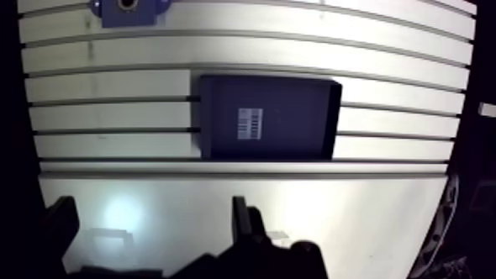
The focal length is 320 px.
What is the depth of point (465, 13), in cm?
40.5
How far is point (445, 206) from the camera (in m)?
0.559
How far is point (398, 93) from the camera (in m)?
0.471
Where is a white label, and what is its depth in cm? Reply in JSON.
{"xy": [250, 118], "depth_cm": 48.4}
